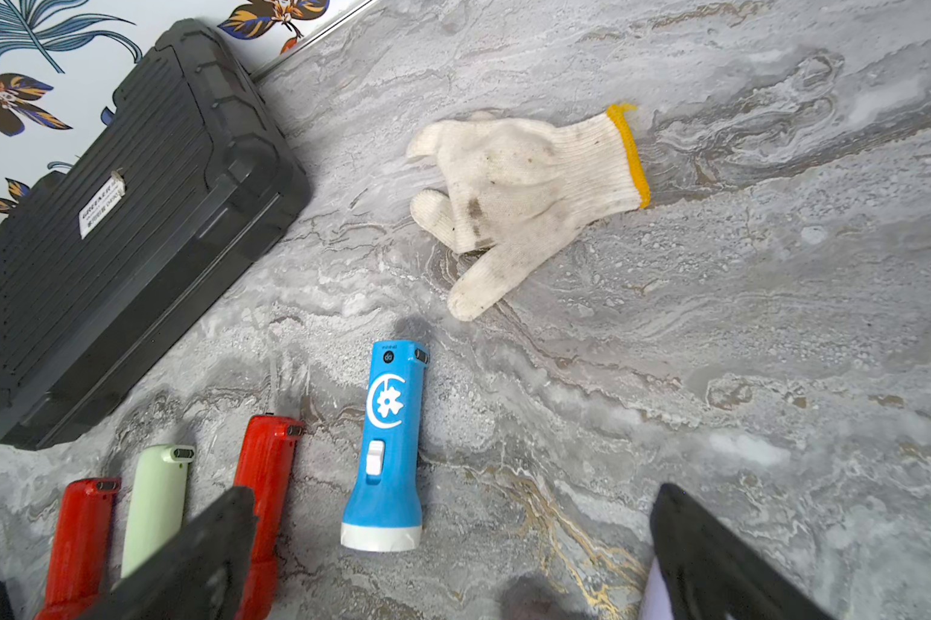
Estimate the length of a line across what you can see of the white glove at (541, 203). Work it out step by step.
True span ~ 16.3 cm
Endpoints: (422, 227), (647, 183)
Span in the image = sqrt((647 - 422)**2 + (227 - 183)**2) = 229 px
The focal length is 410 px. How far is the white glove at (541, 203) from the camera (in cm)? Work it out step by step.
Distance = focal length * true span / span in the image = 410 * 16.3 / 229 = 29.2 cm
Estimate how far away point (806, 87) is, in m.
0.251
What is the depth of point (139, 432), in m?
0.397
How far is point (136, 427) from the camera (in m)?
0.400
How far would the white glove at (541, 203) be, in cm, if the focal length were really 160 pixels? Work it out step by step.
Distance = focal length * true span / span in the image = 160 * 16.3 / 229 = 11.4 cm
